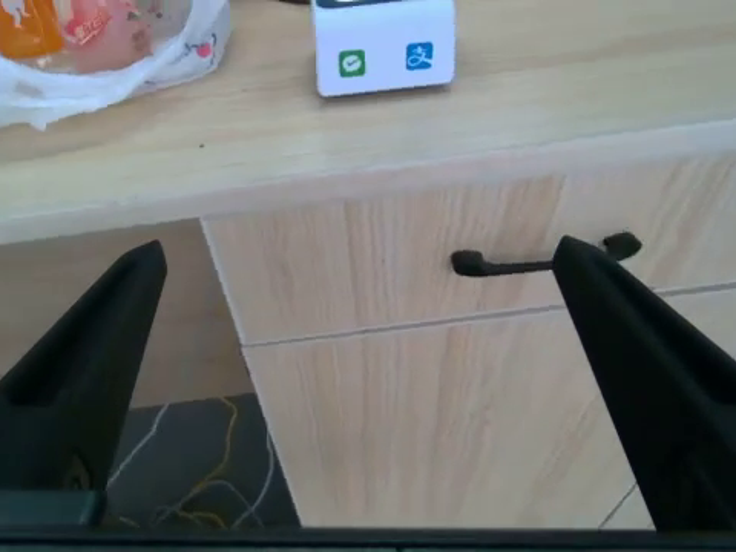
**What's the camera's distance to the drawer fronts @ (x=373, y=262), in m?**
around 0.360 meters

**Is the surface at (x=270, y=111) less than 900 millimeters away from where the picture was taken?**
yes

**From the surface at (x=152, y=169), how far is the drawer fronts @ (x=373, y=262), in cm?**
around 16.1 centimeters

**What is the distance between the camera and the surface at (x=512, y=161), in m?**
around 0.319 meters

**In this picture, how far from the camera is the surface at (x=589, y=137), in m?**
around 0.325 meters

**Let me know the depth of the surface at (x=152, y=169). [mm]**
around 310 millimeters

